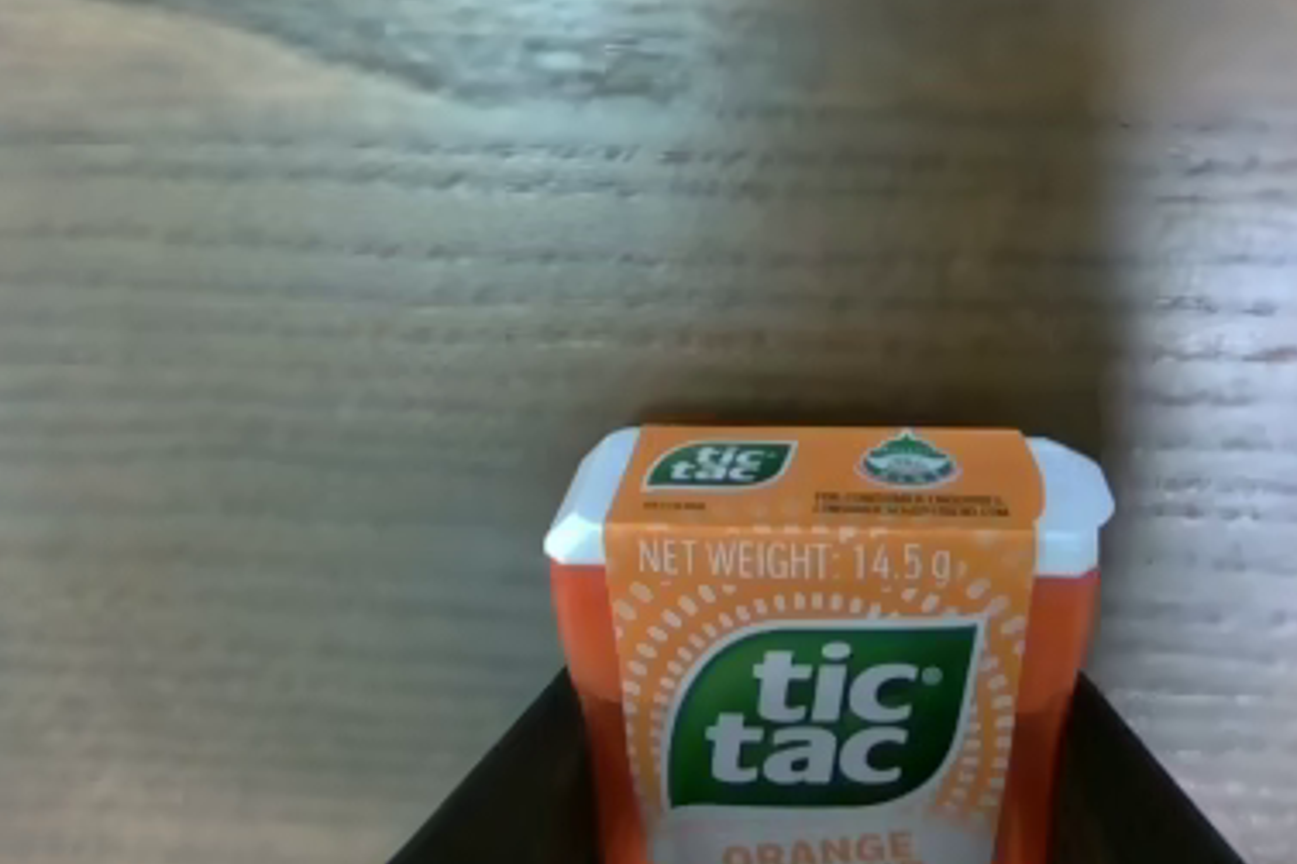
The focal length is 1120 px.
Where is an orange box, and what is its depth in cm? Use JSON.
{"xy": [820, 580], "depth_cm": 7.6}
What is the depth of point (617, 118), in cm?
8.5
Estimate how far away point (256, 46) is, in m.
0.084
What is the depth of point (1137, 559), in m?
0.096
